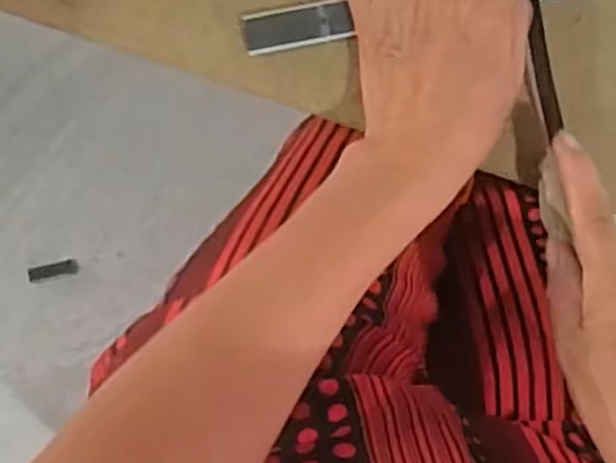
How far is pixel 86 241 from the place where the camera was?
952 millimetres

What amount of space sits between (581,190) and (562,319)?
6.1cm

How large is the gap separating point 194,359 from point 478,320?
23.2cm

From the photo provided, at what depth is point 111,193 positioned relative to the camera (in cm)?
95.5

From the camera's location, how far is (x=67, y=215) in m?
0.952

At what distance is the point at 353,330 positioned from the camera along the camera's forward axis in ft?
1.366

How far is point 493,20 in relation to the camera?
0.325m

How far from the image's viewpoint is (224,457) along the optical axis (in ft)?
0.952

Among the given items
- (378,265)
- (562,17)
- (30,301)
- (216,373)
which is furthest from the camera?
(30,301)

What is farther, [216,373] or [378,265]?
[378,265]

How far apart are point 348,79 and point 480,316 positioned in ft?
0.599

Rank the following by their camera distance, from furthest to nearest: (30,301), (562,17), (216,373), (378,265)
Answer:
(30,301) → (562,17) → (378,265) → (216,373)

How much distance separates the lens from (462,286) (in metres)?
0.495

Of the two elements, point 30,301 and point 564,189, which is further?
point 30,301

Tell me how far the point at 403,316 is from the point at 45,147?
24.94 inches

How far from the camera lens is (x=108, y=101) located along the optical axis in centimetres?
94.6

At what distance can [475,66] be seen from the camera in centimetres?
32.7

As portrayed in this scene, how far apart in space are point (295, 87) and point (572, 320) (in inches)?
6.75

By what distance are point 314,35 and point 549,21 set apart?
0.113 metres

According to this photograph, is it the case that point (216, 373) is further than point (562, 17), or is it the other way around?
point (562, 17)

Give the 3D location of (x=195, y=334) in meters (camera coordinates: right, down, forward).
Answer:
(-0.040, 0.039, 0.294)

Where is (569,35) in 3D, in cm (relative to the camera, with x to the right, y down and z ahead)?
(12.9, -9.6, 36.9)

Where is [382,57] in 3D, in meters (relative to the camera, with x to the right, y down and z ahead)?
(0.034, -0.077, 0.346)
